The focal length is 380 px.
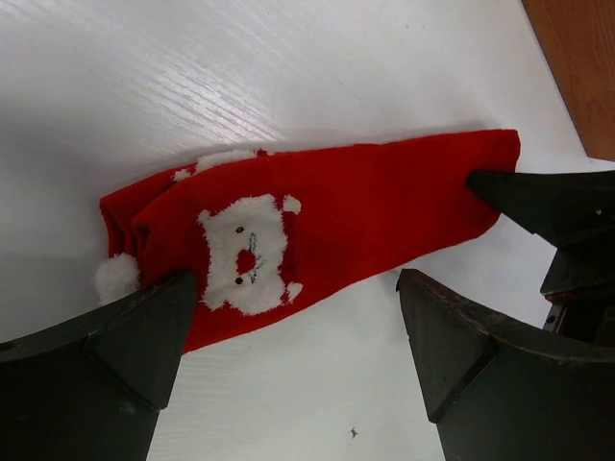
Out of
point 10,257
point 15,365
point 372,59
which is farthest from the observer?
point 372,59

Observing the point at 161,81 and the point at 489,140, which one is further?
the point at 489,140

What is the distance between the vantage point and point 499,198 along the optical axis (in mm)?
248

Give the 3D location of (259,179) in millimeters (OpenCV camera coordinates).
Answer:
(-20, -23, 151)

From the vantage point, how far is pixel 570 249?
0.239 metres

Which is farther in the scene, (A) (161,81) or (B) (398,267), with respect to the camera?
(B) (398,267)

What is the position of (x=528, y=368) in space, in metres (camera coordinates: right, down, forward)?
(0.037, 0.023, 0.063)

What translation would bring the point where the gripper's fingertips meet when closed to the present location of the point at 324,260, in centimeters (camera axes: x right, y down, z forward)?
(1.3, -0.4, 3.8)

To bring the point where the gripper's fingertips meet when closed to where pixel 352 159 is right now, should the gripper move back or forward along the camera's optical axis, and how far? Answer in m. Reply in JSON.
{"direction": "forward", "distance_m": 0.030}

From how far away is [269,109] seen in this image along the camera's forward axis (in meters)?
0.149

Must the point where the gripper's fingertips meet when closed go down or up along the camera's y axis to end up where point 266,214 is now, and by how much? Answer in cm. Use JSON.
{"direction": "up", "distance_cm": 2.5}

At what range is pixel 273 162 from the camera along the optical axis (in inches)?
6.02

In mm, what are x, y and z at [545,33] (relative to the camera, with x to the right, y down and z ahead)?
(150, -129, 237)

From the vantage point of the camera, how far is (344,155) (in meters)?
0.176

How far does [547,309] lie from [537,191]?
0.309 m

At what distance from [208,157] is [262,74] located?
0.124ft

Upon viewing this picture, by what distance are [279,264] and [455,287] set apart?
18.2 centimetres

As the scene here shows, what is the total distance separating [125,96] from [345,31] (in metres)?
0.093

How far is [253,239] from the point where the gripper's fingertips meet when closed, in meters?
0.025

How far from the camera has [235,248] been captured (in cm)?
15.5

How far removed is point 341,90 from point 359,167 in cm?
3.7

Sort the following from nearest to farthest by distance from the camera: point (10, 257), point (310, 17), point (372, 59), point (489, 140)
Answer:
point (10, 257), point (310, 17), point (372, 59), point (489, 140)

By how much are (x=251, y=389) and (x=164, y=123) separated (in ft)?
0.463

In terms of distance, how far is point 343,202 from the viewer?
0.182 m

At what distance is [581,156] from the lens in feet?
1.172

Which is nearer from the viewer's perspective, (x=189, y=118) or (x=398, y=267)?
(x=189, y=118)

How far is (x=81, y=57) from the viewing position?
108 mm
